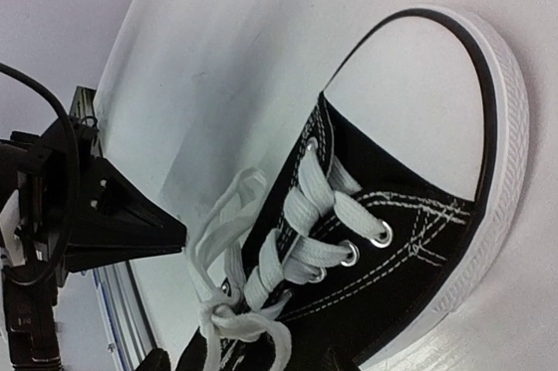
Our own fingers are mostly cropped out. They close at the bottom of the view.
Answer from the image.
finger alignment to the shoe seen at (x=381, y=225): 0.039 m right / 0.032 m up
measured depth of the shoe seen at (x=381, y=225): 0.101 m
